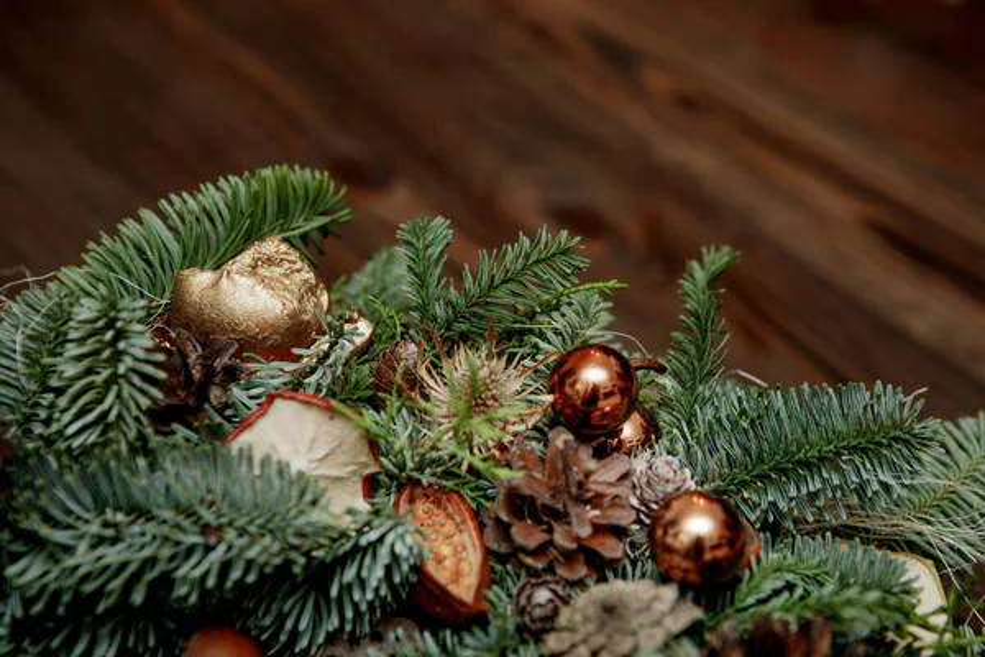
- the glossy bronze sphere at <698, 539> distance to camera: 42.8 cm
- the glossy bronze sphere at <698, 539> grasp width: 3.0 cm
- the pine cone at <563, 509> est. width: 4.8 cm
